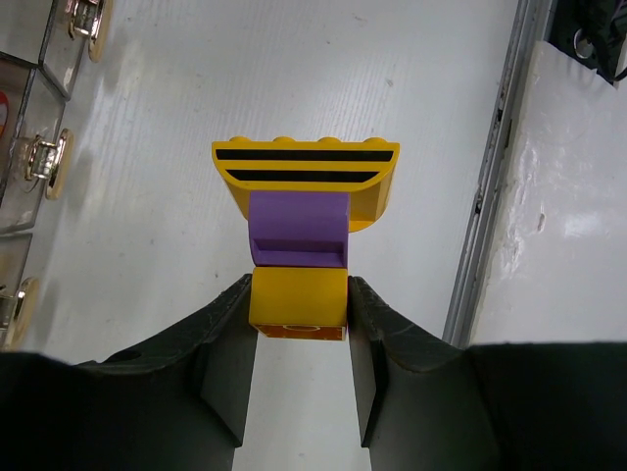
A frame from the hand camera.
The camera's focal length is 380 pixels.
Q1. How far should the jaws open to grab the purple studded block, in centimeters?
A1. 3.1 centimetres

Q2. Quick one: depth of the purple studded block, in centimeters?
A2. 12.1 centimetres

